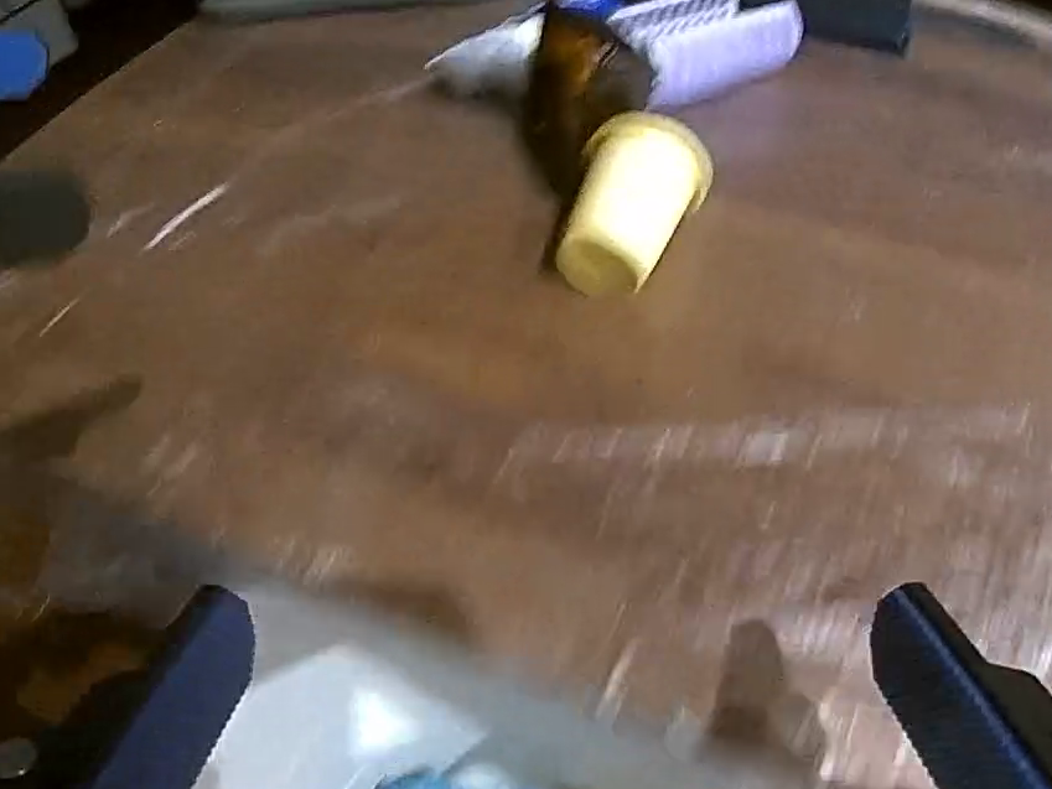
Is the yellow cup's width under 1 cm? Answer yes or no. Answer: no
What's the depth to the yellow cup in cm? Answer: about 20 cm
